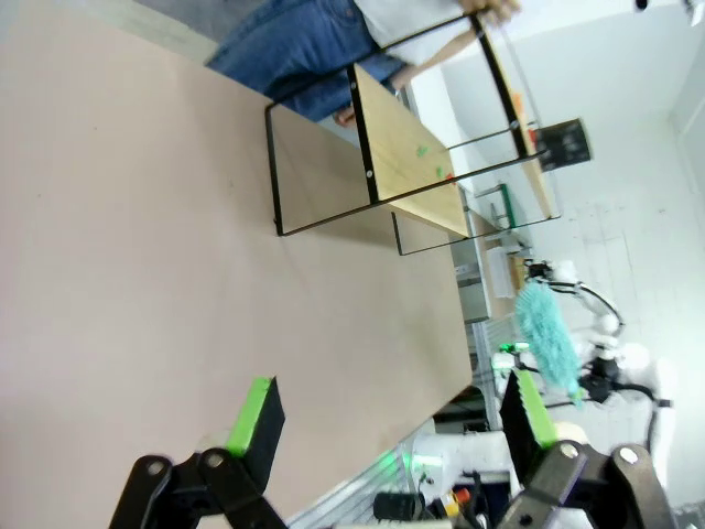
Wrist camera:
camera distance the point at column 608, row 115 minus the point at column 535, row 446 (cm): 249.7
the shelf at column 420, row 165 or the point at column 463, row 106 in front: shelf at column 420, row 165
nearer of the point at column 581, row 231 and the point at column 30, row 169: point at column 30, row 169
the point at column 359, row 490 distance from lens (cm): 79.8
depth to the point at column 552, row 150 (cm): 59.1
